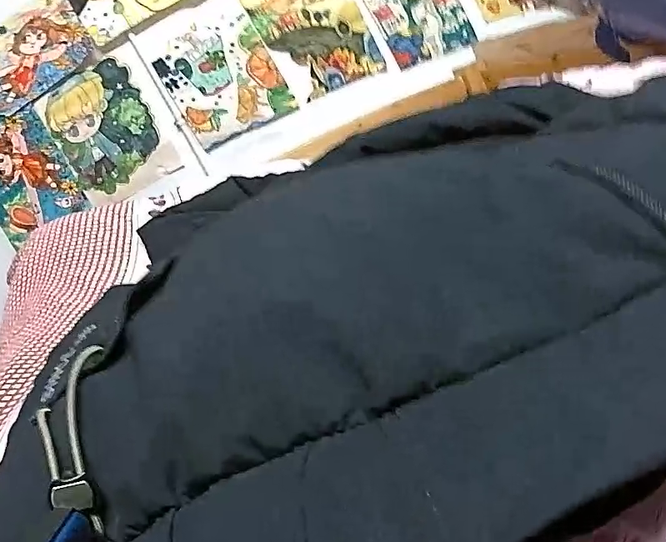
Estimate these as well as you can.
Depth of point x=488, y=435 from the viewer? No need to be exact. 4 in.
how far away is point x=157, y=166 from the camera in this shot
No need to be exact. 47 in.
For this image, is the camera closer to point x=91, y=145 or not, when compared with point x=407, y=478? Reply YES or NO. NO.
I'd like to know which is nearer the camera: point x=151, y=540 or point x=456, y=23. Point x=151, y=540.
Tell me the distance from the viewpoint to point x=167, y=497. No need to be exact. 4 in.
how far is point x=157, y=166 from point x=488, y=435 in real life
No need to be exact. 48 in.
